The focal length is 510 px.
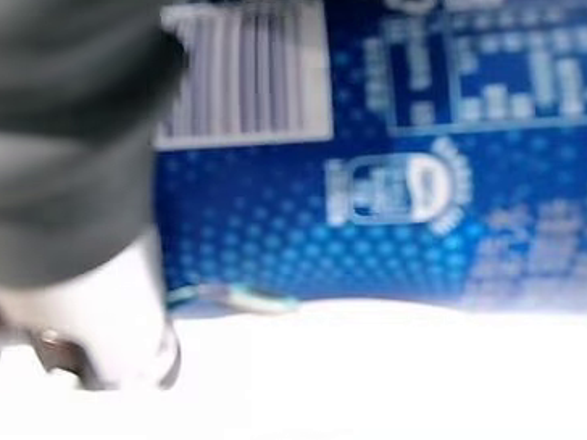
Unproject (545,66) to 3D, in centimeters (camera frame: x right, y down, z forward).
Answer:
(4.0, -2.5, 8.8)

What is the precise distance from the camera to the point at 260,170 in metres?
0.089

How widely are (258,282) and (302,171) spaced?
2.6cm

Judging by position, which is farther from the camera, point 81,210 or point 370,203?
point 370,203

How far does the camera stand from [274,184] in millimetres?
92

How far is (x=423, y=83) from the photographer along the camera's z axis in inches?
3.50

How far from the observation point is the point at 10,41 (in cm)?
4.8

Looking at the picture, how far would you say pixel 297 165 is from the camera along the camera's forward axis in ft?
0.300

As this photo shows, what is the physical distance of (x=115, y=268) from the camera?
0.077 m

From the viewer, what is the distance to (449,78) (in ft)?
0.292

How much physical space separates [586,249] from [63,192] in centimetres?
8.6

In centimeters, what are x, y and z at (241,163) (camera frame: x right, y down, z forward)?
(-0.9, -1.0, 8.6)

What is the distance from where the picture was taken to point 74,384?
0.290ft

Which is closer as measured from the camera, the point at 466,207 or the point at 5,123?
the point at 5,123

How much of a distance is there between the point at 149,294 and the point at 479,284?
0.202 feet

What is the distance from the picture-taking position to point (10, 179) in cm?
5.7

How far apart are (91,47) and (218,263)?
56 millimetres

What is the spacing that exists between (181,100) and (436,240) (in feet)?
0.172

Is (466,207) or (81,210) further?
(466,207)

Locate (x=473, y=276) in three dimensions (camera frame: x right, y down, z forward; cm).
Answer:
(3.3, 1.1, 10.0)
